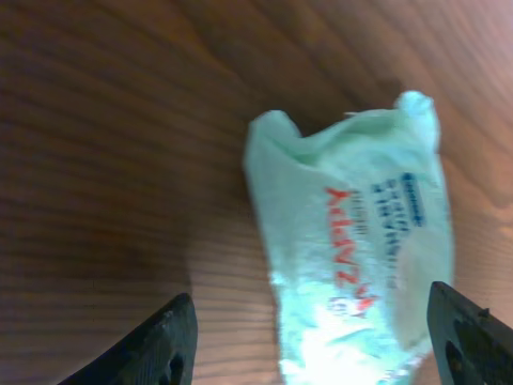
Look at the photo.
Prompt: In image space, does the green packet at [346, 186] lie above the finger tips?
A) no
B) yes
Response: B) yes

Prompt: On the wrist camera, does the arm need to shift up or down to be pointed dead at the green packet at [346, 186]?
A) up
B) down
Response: A) up

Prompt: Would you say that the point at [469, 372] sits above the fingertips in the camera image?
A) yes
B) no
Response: B) no

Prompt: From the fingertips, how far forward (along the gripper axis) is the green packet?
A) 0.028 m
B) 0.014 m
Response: A) 0.028 m

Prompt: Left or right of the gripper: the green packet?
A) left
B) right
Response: B) right

